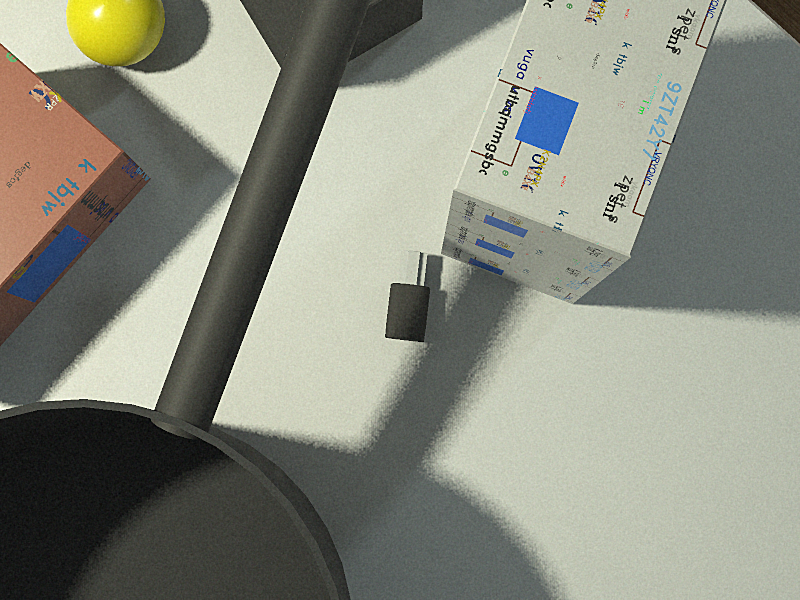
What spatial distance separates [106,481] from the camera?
2.085 ft

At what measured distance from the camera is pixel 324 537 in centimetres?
58.5

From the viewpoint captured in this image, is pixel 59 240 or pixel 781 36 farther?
pixel 781 36

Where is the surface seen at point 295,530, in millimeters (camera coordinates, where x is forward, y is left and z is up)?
(633, 46, -101)

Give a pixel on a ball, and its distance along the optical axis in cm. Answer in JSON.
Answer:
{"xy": [115, 29], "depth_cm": 61.8}

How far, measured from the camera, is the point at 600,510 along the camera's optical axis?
638 mm

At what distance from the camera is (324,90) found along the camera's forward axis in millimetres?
518

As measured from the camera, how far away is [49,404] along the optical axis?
1.733 feet

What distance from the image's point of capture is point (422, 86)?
0.656 metres

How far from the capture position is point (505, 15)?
659 mm

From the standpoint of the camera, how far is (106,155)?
0.588 m

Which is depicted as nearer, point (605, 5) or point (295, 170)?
point (605, 5)

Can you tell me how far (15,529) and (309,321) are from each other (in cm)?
15.8

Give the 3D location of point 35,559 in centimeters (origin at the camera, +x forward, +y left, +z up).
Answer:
(63.3, 16.0, -11.4)

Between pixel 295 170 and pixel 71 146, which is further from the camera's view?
pixel 71 146

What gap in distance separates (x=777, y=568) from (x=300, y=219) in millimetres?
261

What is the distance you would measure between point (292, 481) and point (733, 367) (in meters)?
0.202

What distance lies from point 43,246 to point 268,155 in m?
0.127
